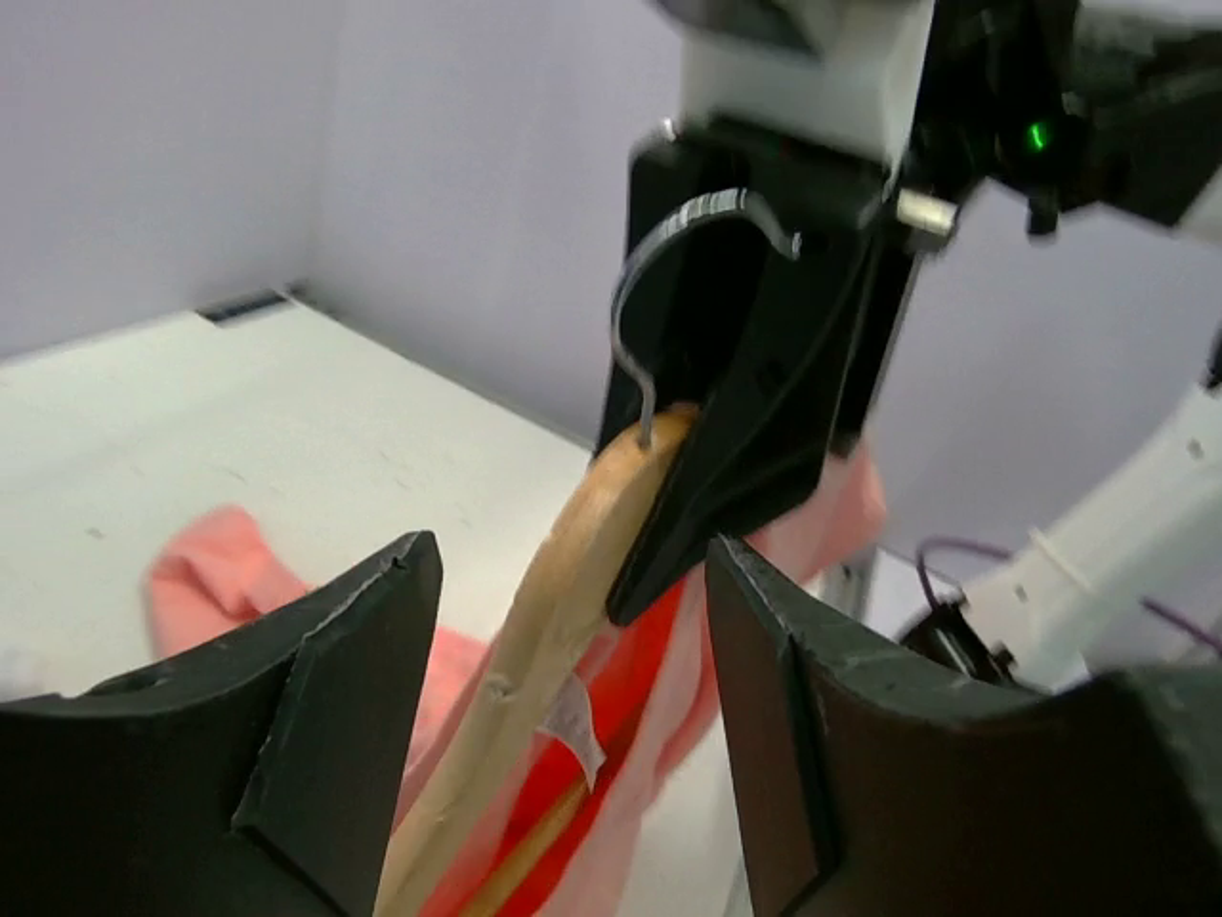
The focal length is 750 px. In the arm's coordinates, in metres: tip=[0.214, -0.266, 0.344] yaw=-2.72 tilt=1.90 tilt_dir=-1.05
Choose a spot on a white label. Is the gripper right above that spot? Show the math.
White label: pixel (569, 717)
Where the gripper would land: (461, 847)
Error right in the image ≈ 0.024 m
Error up in the image ≈ 0.034 m
Image right, in the arm's axes = (cos(yaw), sin(yaw)) = (cos(-2.72), sin(-2.72)) = (-0.912, -0.409)
Image up, in the arm's axes = (-sin(yaw), cos(yaw)) = (0.409, -0.912)
Move = error right × image right + error up × image up = 0.024 × (-0.912, -0.409) + 0.034 × (0.409, -0.912) = (-0.008, -0.041) m
Target = tip + move = (0.214, -0.266) + (-0.008, -0.041) = (0.206, -0.307) m
Distance to move = √((-0.008)² + (-0.041)²) = 0.042 m
Lined up (within 0.02 m)? 0.042 ≥ 0.02, so no
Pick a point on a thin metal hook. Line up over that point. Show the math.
Thin metal hook: pixel (736, 201)
Where the gripper would land: (461, 847)
Error right in the image ≈ 0.022 m
Error up in the image ≈ 0.070 m
Image right, in the arm's axes = (cos(yaw), sin(yaw)) = (cos(-2.72), sin(-2.72)) = (-0.912, -0.409)
Image up, in the arm's axes = (-sin(yaw), cos(yaw)) = (0.409, -0.912)
Move = error right × image right + error up × image up = 0.022 × (-0.912, -0.409) + 0.070 × (0.409, -0.912) = (0.009, -0.073) m
Target = tip + move = (0.214, -0.266) + (0.009, -0.073) = (0.223, -0.339) m
Distance to move = √(0.009² + (-0.073)²) = 0.074 m
Lined up before the move (within 0.02 m)? 0.074 ≥ 0.02, so no
